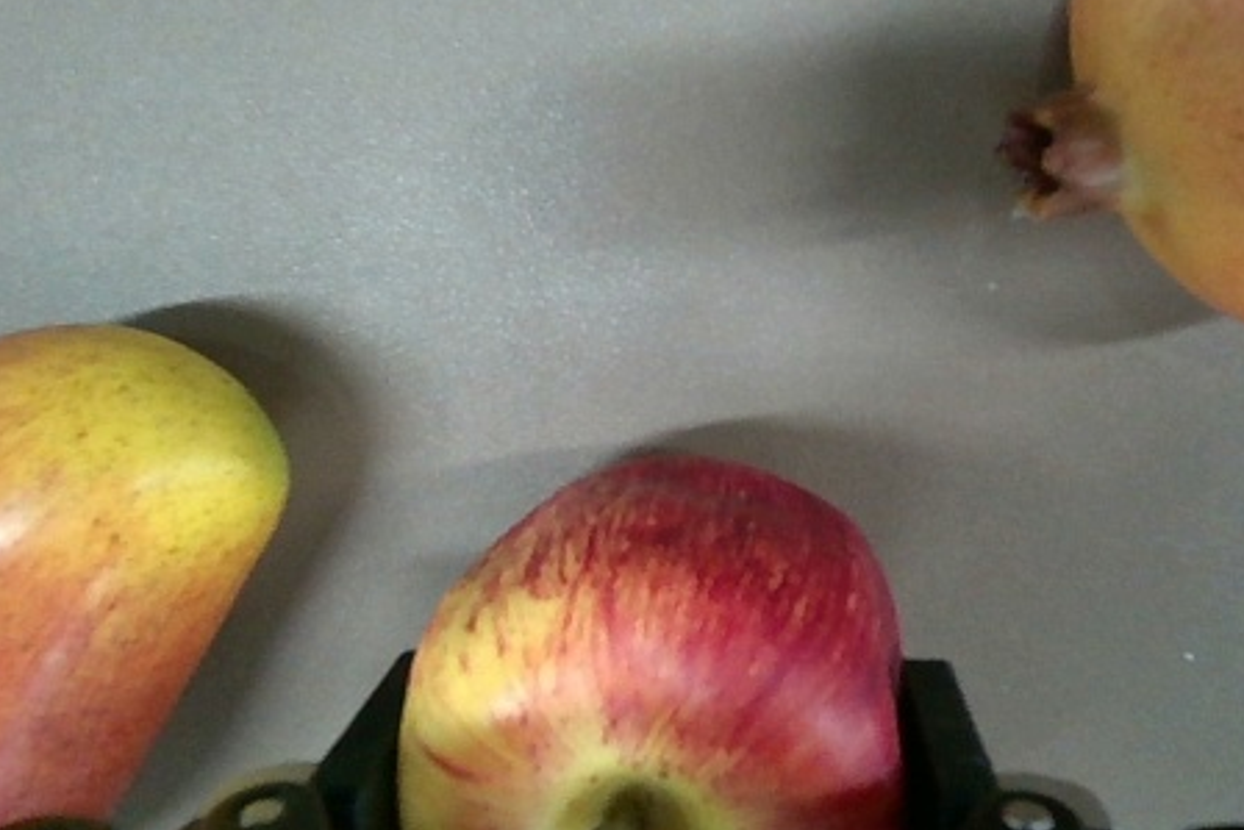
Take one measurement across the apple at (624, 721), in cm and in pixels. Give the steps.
Physical size ≈ 5.7 cm
Endpoints: (404, 721), (895, 721)
Size in pixels = 895 - 404 = 491 px
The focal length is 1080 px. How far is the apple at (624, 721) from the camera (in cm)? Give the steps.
Depth = focal length * physical size / size in pixels = 1080 * 5.7 / 491 = 12.5 cm
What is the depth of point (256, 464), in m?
0.151
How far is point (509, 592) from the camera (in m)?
0.126
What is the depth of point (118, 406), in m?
0.143
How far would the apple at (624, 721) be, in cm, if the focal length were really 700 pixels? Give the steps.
Depth = focal length * physical size / size in pixels = 700 * 5.7 / 491 = 8.1 cm
